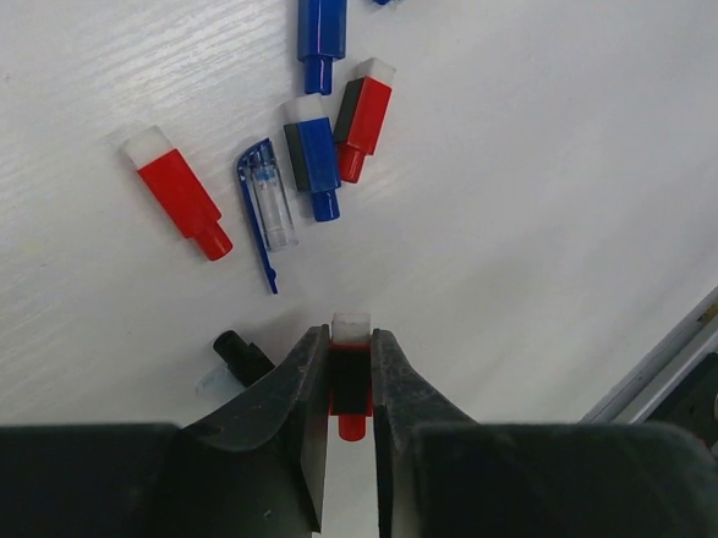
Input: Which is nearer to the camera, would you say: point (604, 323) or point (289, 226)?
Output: point (289, 226)
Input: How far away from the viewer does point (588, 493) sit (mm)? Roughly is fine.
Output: 30
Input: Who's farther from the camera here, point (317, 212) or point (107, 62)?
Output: point (317, 212)
